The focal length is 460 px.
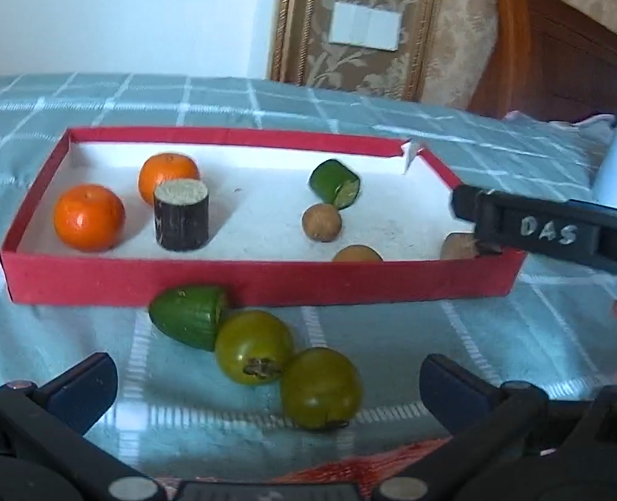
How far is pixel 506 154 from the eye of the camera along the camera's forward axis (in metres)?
0.606

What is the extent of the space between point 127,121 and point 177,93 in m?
0.128

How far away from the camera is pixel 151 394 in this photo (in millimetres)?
186

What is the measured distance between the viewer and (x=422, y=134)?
1.941 ft

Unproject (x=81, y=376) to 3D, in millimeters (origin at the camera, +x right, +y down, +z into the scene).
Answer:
(-60, 34, 109)

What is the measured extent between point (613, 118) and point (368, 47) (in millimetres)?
1133

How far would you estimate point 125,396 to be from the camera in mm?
180

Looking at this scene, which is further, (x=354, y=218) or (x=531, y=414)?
(x=354, y=218)

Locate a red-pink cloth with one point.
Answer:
[343,472]

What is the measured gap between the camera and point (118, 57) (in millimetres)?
804

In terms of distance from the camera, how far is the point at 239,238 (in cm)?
30.2

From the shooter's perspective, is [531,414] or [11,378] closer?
[531,414]

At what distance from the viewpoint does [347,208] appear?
36.4 cm

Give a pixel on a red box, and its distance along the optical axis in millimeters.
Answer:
(256, 286), 237 millimeters

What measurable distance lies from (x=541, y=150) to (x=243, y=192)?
1.819 ft

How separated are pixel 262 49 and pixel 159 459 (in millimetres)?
869

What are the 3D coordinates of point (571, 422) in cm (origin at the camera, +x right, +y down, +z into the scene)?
(5.9, 3.8, 8.5)

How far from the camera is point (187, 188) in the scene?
0.272 metres

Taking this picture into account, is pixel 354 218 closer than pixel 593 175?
Yes

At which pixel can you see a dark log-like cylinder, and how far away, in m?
(181,216), 0.262 m
